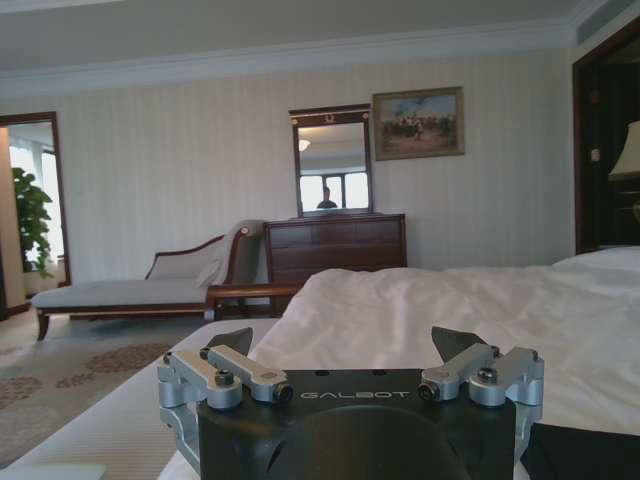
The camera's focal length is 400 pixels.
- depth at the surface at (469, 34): 3.5 m
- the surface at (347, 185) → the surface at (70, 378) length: 2.6 m
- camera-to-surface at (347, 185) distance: 3.7 m
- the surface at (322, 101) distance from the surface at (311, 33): 0.6 m
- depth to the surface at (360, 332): 0.8 m
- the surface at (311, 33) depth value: 3.4 m
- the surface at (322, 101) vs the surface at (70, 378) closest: the surface at (70, 378)
